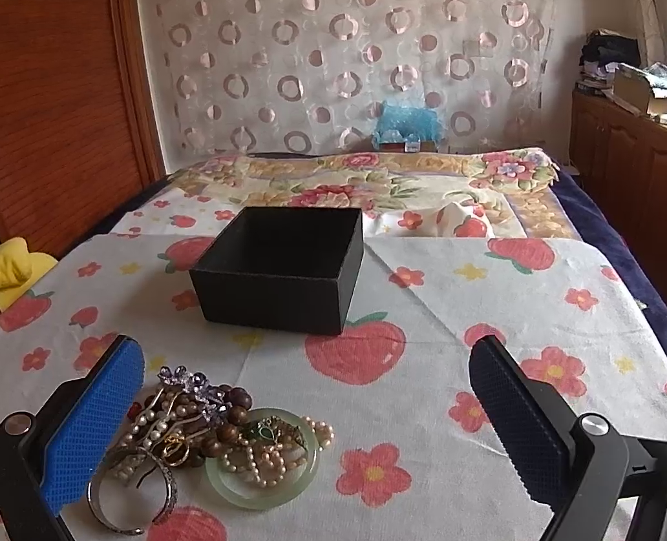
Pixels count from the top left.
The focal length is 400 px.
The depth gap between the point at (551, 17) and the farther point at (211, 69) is 0.42 metres.
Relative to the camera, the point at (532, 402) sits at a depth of 0.08 metres.
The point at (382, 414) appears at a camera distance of 0.25 metres.
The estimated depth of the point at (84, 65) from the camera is 0.94 metres.
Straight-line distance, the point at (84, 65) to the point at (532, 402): 1.36 metres.
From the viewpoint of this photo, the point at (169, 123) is 2.17 metres away.
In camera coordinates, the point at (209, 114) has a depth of 2.12 metres.
